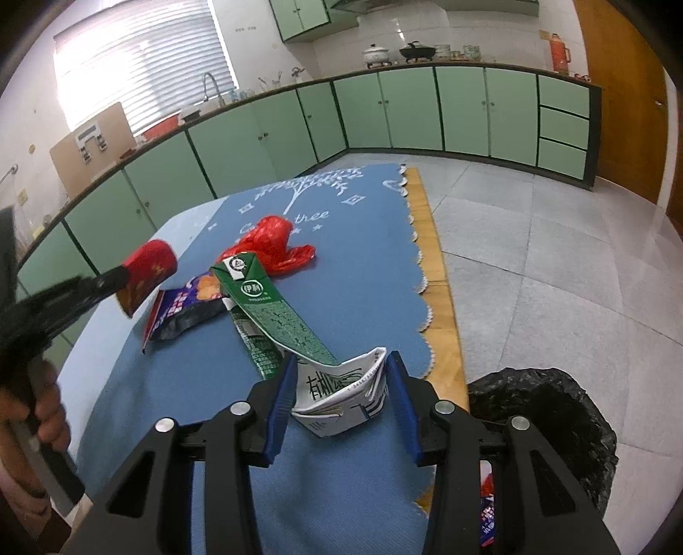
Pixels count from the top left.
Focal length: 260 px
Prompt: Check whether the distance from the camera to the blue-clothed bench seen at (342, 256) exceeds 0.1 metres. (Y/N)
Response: Y.

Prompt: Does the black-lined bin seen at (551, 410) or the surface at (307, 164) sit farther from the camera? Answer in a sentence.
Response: The surface at (307, 164) is further away.

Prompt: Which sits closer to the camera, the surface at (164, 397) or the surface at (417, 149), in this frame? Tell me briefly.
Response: Should be the surface at (164, 397).

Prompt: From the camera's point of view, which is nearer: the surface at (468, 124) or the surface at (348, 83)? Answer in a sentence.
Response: The closer one is the surface at (468, 124).

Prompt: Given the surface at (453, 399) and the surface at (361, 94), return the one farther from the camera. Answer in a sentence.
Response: It's the surface at (361, 94).

